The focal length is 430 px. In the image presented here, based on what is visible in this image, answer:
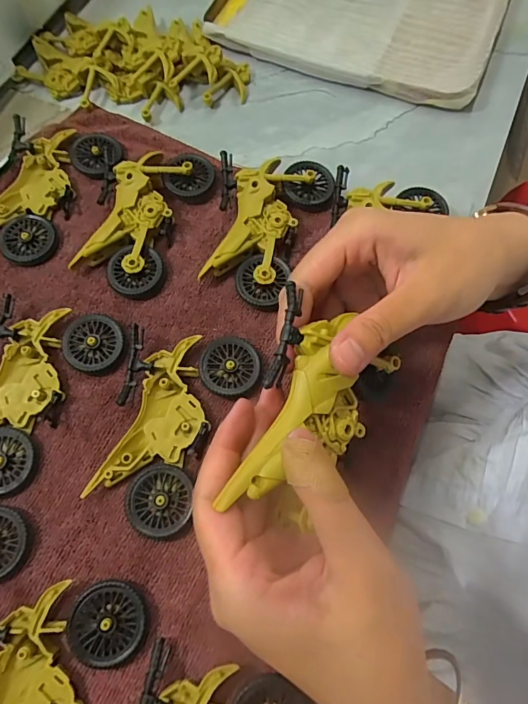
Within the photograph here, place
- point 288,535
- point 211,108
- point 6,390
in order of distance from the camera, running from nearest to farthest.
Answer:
point 288,535 < point 6,390 < point 211,108

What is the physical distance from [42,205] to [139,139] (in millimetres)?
90

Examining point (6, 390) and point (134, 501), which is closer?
point (134, 501)

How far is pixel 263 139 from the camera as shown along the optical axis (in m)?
0.347

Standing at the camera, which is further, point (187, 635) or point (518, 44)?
point (518, 44)

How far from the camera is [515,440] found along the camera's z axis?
0.971ft

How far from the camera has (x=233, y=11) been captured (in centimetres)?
38.9

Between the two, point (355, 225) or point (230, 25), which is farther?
point (230, 25)

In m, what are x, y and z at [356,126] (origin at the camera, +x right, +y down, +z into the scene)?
(0.075, -0.183, 0.352)

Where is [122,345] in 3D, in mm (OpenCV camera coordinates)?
(-88, -4, 270)

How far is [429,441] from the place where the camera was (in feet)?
1.115

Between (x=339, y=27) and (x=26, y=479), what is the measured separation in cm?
43.6

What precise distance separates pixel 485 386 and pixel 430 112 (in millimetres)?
229

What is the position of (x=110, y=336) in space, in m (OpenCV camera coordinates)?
(-0.095, -0.010, 0.270)

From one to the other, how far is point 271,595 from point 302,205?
0.248 meters

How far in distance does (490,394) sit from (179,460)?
0.833 ft

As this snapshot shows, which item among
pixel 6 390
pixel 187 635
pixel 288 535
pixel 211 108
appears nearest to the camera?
pixel 288 535

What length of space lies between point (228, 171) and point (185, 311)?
107mm

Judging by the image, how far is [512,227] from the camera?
20.9cm

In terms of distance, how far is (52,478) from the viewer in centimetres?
24.6

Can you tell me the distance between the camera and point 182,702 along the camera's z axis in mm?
200

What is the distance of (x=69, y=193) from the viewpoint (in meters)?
0.308

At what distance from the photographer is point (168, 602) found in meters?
0.224
